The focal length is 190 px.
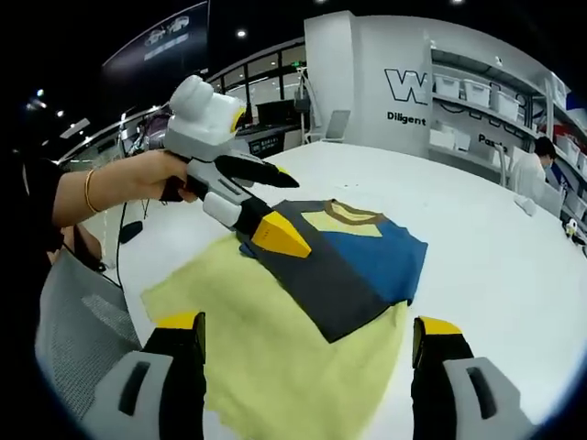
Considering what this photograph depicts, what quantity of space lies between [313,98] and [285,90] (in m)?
1.374

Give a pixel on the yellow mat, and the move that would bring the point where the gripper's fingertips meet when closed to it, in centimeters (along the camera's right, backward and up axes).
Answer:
[284, 344], offset (-3.3, -6.3, -7.4)

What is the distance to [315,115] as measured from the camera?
2.247 m

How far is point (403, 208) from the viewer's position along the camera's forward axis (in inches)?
16.40

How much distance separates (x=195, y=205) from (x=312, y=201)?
34.2 cm

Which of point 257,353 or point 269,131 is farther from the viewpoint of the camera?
point 269,131

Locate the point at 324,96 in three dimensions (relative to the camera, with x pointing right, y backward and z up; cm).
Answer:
(26.7, -208.1, 173.1)

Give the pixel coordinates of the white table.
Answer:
(495, 266)

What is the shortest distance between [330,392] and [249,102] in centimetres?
465.8

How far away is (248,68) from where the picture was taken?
3.028 meters

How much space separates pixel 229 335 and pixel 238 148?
2251 mm

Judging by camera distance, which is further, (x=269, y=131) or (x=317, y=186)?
(x=269, y=131)

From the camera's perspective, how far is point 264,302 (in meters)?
0.240

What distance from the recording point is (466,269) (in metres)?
0.244

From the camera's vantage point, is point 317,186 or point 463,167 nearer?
point 317,186

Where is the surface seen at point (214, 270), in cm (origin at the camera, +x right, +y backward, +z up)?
(-14.7, -28.9, -6.8)

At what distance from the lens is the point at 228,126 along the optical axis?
0.477ft

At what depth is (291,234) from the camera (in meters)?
0.153

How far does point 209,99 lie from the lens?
12.2cm
